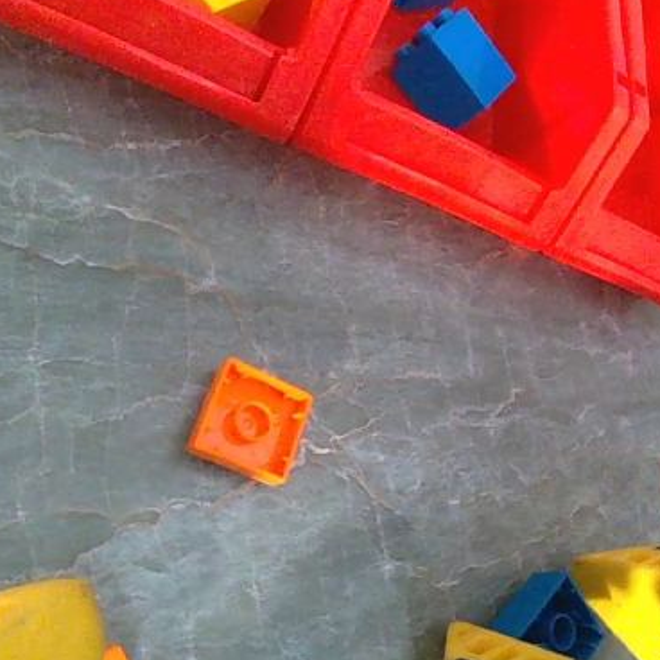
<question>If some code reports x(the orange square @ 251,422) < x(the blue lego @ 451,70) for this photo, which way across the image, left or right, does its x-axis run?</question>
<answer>right</answer>
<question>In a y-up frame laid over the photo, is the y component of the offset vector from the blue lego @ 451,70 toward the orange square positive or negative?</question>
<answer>negative</answer>
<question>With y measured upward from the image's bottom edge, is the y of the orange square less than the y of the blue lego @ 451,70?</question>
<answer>yes</answer>
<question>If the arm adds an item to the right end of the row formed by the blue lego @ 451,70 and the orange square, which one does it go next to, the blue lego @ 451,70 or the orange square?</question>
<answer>the blue lego</answer>
